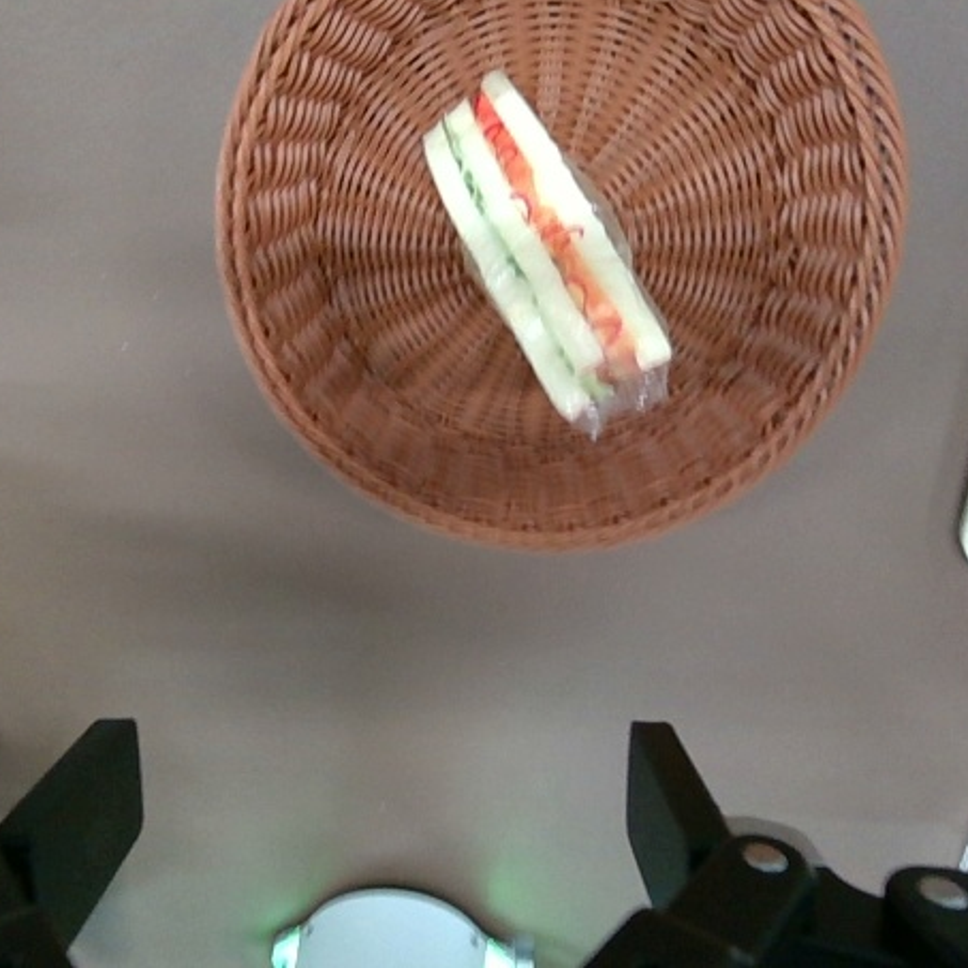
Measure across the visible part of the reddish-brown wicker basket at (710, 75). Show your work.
Real span ≈ 28.8 cm
Edge pixels: (221, 245), (898, 245)
Span in the image = 898 - 221 = 677 px
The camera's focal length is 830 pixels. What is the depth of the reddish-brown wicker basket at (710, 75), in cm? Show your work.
Depth = focal length × real span / span in the image = 830 × 28.8 / 677 = 35.3 cm
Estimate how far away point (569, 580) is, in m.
0.492
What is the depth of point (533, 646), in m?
0.514
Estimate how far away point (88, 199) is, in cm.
41.5
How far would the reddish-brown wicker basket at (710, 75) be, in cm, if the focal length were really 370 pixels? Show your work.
Depth = focal length × real span / span in the image = 370 × 28.8 / 677 = 15.7 cm
